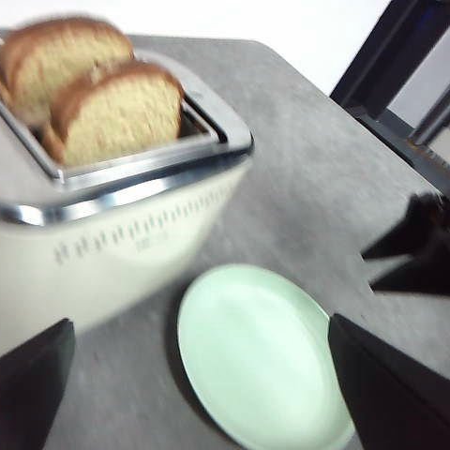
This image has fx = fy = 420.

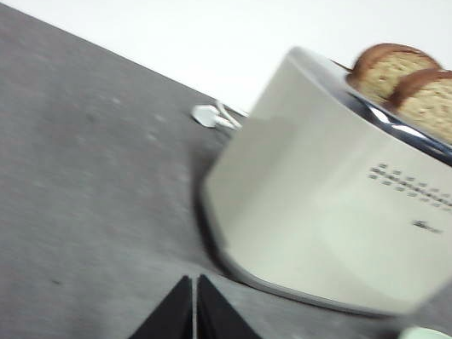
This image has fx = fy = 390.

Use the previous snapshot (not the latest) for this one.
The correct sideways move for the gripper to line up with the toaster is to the left.
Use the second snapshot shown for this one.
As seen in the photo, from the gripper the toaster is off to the right.
